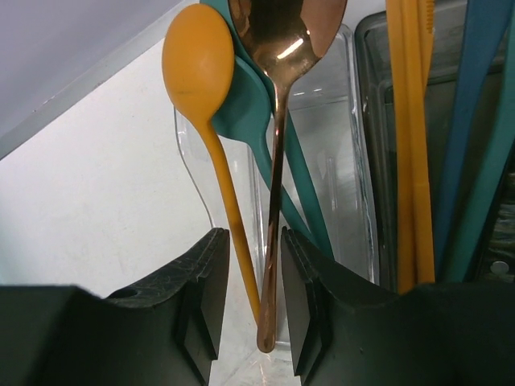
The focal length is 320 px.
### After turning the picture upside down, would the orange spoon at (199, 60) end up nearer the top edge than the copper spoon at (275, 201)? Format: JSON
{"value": "no"}

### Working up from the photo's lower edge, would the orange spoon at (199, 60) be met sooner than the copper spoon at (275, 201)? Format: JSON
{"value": "no"}

